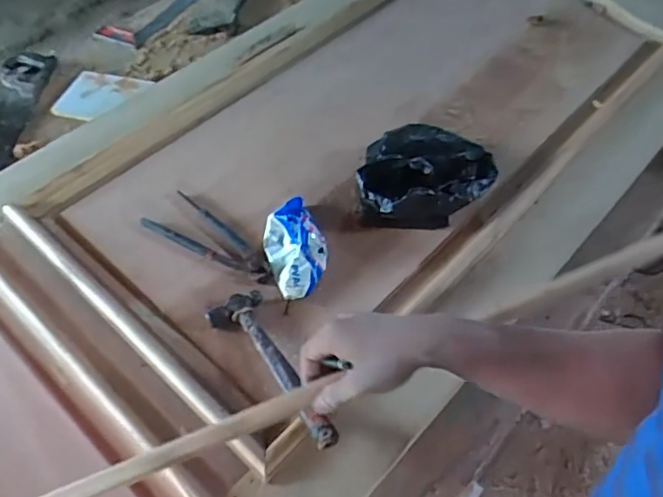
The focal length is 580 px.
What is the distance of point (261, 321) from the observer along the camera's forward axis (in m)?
0.770

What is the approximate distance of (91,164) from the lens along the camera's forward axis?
0.939m

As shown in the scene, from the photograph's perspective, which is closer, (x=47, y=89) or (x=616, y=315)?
(x=47, y=89)

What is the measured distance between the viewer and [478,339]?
1.777 feet

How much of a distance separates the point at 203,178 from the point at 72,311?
0.962ft

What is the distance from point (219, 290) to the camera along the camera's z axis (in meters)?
0.800

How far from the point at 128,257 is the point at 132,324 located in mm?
125

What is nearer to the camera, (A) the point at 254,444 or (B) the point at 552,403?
(B) the point at 552,403

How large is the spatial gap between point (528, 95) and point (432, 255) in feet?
1.448

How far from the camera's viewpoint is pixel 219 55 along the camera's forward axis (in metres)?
1.151

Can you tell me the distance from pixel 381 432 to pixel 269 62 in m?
0.765

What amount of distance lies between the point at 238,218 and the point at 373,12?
65.3cm

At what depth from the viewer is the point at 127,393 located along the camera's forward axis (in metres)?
0.698

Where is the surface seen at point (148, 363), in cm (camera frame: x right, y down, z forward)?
(-23.4, 14.7, 72.3)

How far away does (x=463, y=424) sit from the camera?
2.504 ft

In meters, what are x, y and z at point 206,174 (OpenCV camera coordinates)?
(-0.205, -0.121, 0.930)

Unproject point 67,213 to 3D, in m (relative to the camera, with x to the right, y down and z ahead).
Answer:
(-0.424, -0.056, 0.901)

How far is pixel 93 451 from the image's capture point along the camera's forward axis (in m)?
0.652

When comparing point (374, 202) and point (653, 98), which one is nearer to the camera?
point (374, 202)

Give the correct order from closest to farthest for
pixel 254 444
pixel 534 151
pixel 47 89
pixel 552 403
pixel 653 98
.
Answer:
pixel 552 403 → pixel 254 444 → pixel 534 151 → pixel 653 98 → pixel 47 89

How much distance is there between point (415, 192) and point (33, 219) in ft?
1.966

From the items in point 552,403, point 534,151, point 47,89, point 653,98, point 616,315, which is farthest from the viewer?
point 616,315

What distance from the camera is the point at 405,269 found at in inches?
33.61
